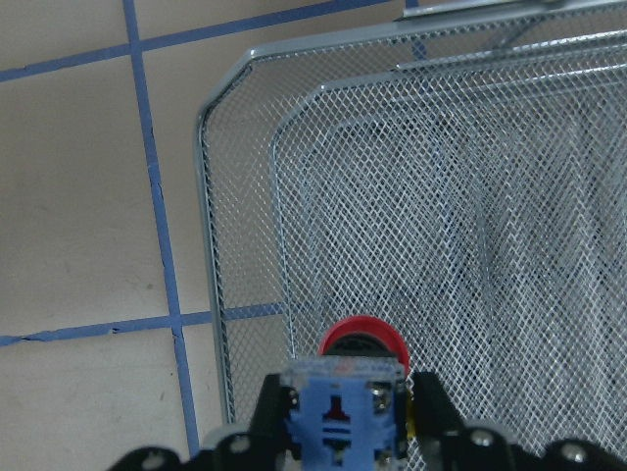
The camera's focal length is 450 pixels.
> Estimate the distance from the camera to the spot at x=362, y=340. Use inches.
7.5
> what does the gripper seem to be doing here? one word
picking
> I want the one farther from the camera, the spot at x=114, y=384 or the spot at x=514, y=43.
spot at x=114, y=384
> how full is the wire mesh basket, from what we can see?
nearly empty
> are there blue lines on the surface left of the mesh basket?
yes
